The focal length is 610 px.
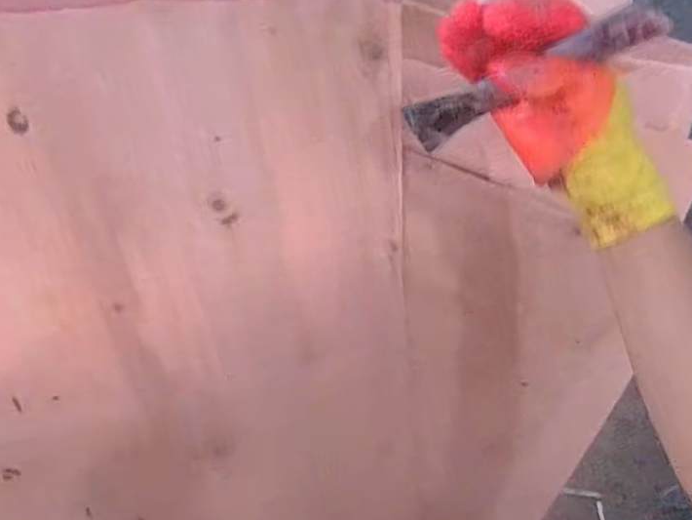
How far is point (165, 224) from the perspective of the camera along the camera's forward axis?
543 mm

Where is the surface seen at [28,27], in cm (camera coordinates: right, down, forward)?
(-21.7, -15.9, 48.5)

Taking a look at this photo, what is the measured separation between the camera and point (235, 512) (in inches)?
29.09

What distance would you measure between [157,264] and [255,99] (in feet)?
0.556

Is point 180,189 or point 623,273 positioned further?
point 180,189

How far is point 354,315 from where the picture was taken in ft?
1.940

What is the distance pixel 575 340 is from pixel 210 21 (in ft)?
1.474

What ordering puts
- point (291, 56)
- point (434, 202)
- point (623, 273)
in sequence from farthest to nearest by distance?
point (434, 202), point (291, 56), point (623, 273)

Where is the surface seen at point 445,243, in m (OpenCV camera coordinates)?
(0.097, -0.014, 0.567)

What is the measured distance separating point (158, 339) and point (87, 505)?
0.800ft

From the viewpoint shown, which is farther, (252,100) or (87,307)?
(87,307)

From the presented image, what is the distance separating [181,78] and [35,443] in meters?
0.398

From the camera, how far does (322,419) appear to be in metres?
0.666

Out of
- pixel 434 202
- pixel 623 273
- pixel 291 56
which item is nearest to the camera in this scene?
pixel 623 273

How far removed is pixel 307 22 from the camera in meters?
0.482

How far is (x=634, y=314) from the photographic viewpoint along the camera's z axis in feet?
1.257

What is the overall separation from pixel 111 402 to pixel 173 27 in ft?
1.170

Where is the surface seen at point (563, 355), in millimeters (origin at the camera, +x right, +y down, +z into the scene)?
(240, 105, 631)

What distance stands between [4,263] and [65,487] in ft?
0.870

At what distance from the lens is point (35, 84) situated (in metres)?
0.501

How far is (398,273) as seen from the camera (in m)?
0.571

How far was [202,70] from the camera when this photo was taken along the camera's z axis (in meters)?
0.491
